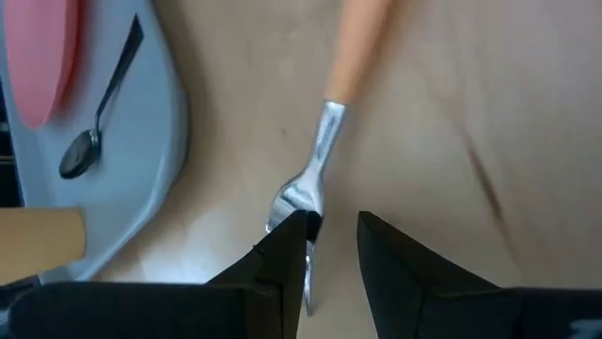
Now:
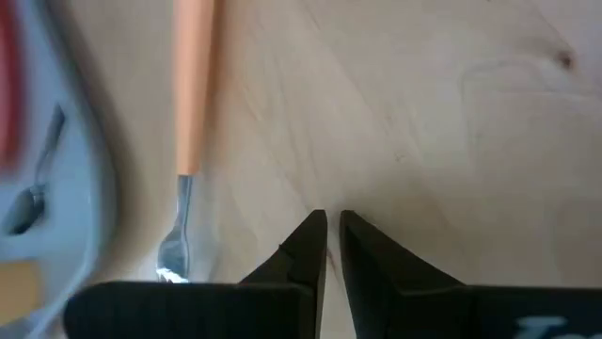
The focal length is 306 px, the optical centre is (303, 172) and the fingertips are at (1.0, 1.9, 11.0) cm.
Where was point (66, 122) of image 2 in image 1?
[143, 42]
